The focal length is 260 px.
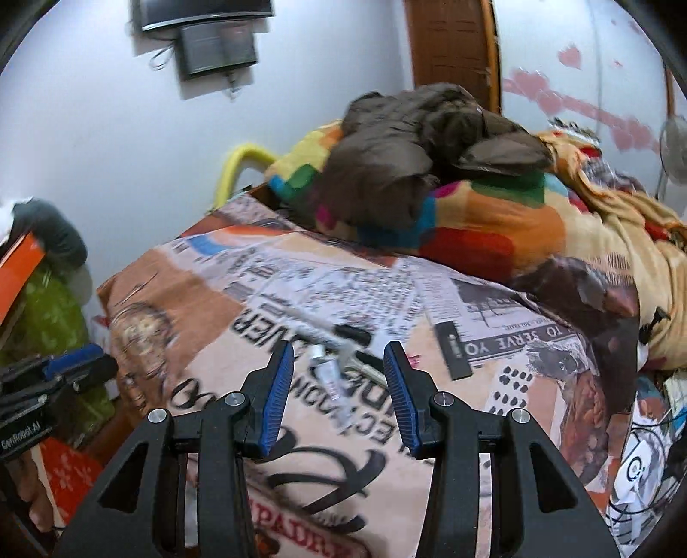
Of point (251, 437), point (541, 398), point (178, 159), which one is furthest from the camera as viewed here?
point (178, 159)

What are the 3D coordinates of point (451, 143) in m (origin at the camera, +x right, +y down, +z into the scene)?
(0.219, -0.266, 0.415)

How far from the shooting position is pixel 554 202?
1.134 ft

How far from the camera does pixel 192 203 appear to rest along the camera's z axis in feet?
3.641

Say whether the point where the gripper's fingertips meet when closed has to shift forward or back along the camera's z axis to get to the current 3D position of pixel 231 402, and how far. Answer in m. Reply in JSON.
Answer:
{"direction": "back", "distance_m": 0.057}

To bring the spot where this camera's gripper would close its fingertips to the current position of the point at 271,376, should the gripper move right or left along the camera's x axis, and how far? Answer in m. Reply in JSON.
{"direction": "left", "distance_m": 0.024}

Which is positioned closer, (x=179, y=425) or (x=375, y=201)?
(x=179, y=425)

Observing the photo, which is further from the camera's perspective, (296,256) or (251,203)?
(251,203)

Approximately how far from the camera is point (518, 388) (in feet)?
0.710

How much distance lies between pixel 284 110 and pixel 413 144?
1.284 metres

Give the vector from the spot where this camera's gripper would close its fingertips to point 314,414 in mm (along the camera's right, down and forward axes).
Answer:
(-22, 94, 113)

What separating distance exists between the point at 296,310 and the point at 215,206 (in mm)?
1079

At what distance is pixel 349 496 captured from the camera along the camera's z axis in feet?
0.575

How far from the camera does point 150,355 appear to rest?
32.2 centimetres

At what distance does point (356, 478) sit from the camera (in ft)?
0.616

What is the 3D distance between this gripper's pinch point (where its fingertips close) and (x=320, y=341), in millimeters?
182

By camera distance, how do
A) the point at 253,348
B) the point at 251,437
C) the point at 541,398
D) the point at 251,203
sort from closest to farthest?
the point at 251,437
the point at 541,398
the point at 253,348
the point at 251,203

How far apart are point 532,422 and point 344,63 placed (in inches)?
84.79

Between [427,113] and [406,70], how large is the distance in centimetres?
247.8

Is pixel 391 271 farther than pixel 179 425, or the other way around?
pixel 391 271

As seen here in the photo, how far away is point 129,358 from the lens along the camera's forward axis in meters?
0.318

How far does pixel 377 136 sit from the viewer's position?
370 millimetres

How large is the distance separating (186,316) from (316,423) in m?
0.272

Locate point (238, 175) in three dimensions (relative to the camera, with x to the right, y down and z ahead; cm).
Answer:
(-51.1, -57.4, 125.4)

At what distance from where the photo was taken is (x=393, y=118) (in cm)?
40.0

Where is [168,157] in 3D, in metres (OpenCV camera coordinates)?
(-0.753, -0.572, 0.919)

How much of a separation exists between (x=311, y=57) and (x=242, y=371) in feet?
5.967
